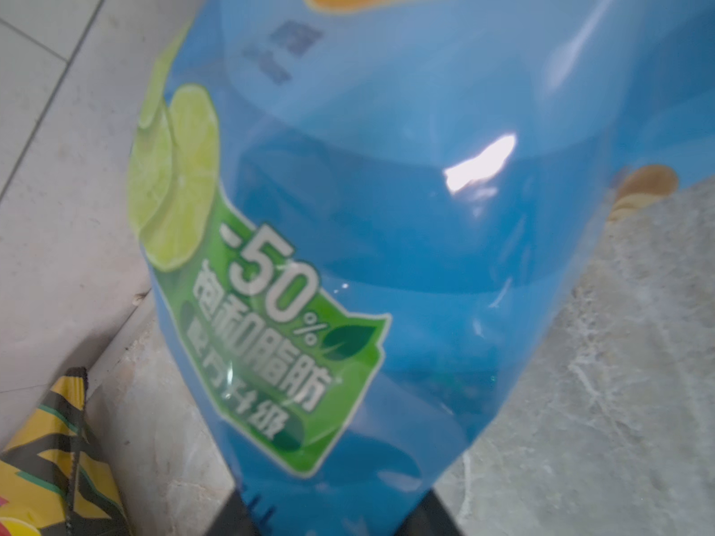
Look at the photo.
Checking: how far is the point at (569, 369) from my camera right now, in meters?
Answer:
0.111 meters
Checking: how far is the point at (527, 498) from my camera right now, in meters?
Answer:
0.111 meters
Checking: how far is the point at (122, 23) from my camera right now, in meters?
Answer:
0.098 meters
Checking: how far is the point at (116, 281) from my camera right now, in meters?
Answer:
0.165 meters
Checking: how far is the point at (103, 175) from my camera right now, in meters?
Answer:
0.124 meters
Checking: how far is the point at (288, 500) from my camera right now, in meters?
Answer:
0.060 meters
